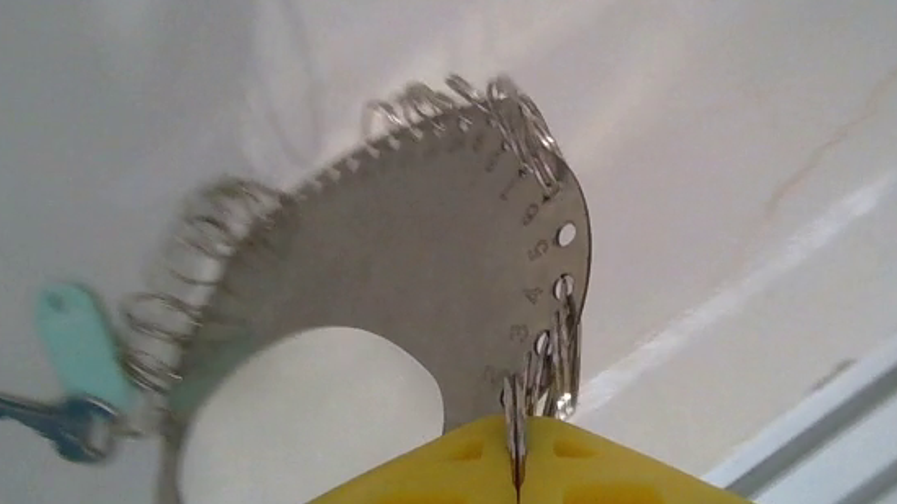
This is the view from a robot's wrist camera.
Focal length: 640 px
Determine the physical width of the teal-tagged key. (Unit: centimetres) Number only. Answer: 2.3
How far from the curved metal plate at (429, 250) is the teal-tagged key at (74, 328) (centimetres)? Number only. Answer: 12.5
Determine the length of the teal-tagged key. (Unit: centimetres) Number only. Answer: 4.5
